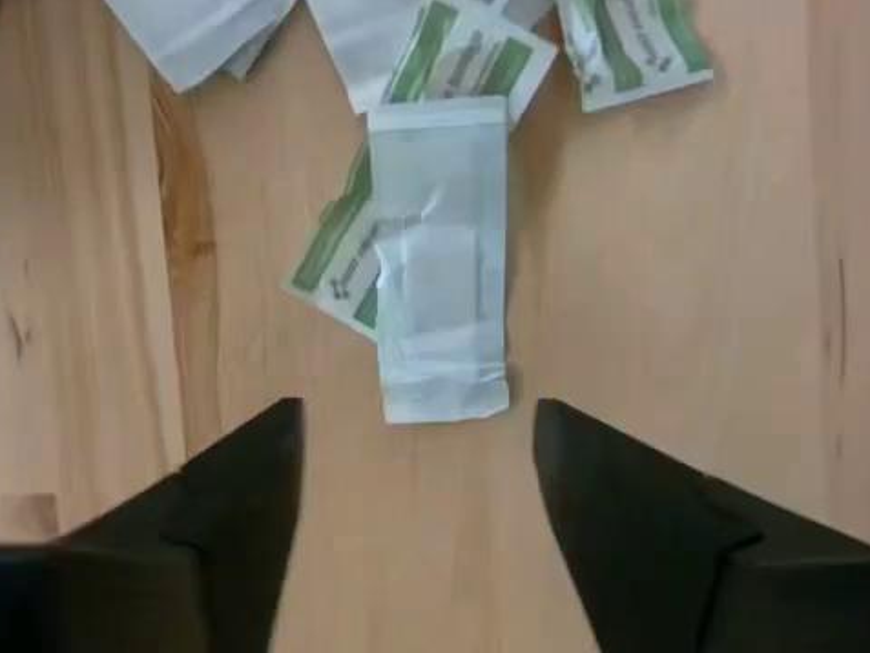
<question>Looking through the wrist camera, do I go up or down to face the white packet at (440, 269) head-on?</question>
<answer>up</answer>
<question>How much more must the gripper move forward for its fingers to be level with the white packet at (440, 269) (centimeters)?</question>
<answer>5.8</answer>
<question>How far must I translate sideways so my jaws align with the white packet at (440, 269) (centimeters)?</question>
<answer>right: 0.9</answer>
